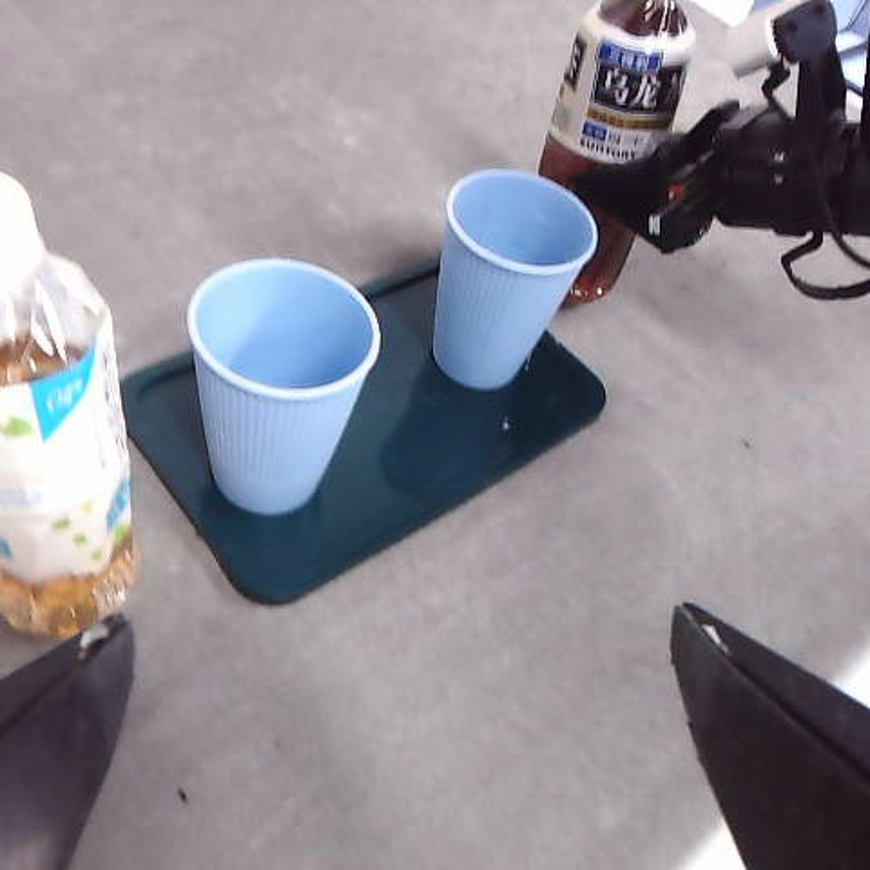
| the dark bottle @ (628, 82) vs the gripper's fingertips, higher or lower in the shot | higher |
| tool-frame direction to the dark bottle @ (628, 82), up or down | up |
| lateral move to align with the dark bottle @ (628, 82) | 121mm right |
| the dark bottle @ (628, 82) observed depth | 452mm |
